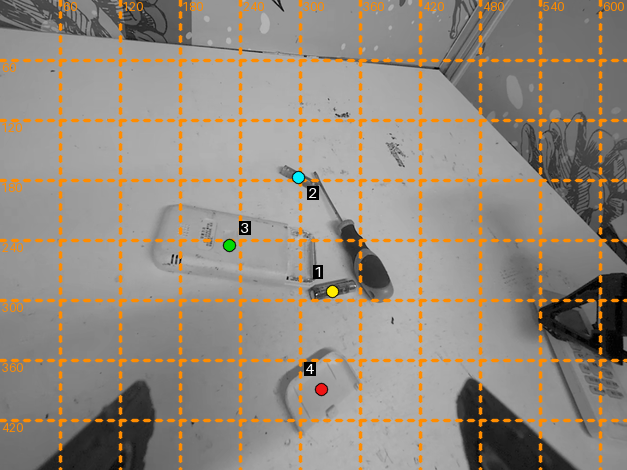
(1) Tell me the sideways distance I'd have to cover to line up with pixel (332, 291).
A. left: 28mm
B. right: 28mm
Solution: B
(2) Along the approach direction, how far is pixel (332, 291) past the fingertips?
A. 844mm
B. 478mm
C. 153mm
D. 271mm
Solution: C
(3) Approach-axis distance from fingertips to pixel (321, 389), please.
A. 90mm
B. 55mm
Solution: A
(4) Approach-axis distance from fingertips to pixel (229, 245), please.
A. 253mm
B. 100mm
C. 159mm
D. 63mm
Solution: C
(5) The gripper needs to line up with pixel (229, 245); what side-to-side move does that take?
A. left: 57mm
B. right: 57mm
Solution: A
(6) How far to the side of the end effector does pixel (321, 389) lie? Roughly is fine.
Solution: Right: 15mm
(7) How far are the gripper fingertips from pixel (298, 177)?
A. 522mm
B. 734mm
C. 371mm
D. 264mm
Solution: D
